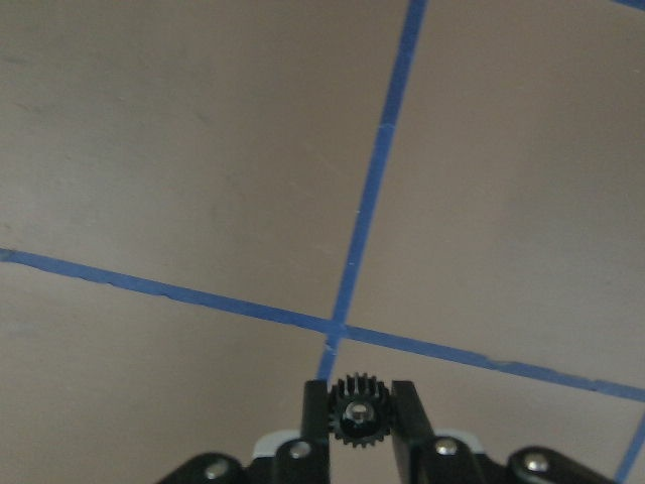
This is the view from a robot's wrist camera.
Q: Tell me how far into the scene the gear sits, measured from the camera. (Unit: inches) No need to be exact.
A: Looks like 6 inches.
